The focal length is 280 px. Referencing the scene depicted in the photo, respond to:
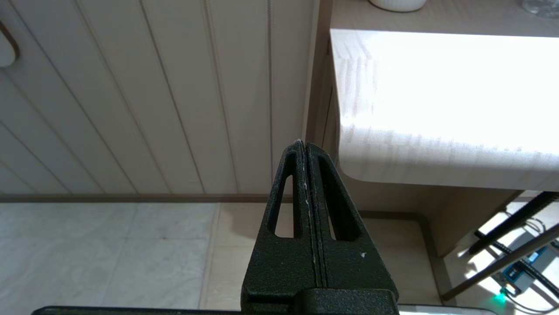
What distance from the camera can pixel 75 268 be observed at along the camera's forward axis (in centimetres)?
96.0

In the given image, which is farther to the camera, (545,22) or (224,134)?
(224,134)

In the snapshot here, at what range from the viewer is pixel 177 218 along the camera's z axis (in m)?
1.069

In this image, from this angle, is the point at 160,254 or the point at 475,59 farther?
the point at 160,254

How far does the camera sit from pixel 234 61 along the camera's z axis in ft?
2.101

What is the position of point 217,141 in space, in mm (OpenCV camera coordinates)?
(-192, -59, 856)

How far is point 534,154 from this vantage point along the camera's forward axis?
0.285m

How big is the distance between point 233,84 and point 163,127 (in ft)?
0.882

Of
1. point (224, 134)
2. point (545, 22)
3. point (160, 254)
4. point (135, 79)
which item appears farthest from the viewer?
point (160, 254)

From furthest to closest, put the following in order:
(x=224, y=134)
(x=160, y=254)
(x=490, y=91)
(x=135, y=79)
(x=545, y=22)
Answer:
(x=160, y=254) → (x=224, y=134) → (x=135, y=79) → (x=545, y=22) → (x=490, y=91)

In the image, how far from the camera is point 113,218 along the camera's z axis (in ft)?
3.510

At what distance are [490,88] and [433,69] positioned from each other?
0.066m

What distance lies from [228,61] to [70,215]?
0.925 m

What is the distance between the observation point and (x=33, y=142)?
2.819 feet

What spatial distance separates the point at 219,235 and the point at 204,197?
0.535ft

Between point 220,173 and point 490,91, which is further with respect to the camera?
point 220,173

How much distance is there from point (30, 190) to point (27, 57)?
70.4 cm

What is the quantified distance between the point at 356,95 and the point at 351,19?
0.610 ft

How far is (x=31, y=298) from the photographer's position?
91.0 cm

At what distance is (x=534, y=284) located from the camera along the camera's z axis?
0.916 m

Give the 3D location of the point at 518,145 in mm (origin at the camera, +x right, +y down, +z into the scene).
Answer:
(241, -16, 287)

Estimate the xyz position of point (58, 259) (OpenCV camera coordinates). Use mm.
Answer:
(-777, 345, 981)

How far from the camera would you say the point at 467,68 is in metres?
0.351
